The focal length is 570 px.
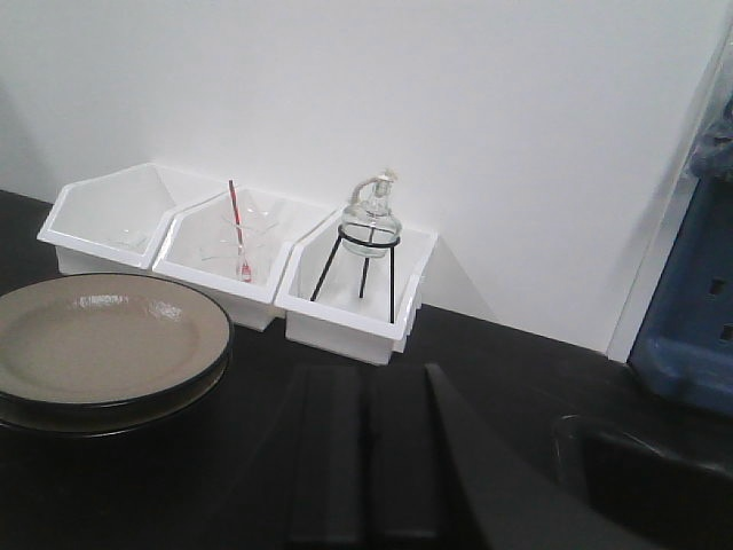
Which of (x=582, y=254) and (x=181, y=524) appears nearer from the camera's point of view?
(x=181, y=524)

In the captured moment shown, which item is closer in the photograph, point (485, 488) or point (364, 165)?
point (485, 488)

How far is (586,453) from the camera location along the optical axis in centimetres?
59.9

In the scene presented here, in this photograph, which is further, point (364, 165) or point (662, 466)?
point (364, 165)

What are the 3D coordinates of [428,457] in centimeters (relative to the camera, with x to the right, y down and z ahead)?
(1.0, 3.1, 8.8)

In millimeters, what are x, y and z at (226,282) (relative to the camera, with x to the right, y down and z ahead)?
(-165, 29, 673)

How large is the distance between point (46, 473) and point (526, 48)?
684mm

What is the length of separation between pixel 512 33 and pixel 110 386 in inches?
23.95

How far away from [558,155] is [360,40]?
30.6cm

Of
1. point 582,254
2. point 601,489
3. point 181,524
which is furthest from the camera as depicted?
point 582,254

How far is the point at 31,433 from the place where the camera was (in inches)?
16.75

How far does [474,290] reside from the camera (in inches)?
33.08

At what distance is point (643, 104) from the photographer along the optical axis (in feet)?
2.324

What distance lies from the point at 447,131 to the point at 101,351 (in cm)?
50.5

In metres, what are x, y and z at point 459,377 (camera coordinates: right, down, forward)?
(0.114, 0.145, 0.689)

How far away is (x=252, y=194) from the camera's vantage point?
2.858 ft

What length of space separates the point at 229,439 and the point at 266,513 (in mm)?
480

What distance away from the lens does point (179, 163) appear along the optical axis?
0.898 metres

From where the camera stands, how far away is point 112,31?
0.854 m

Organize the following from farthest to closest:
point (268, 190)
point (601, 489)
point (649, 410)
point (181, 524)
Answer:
point (268, 190), point (649, 410), point (601, 489), point (181, 524)

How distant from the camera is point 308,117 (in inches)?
32.28

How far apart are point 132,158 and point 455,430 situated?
932 mm

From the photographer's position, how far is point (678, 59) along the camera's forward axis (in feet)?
2.244
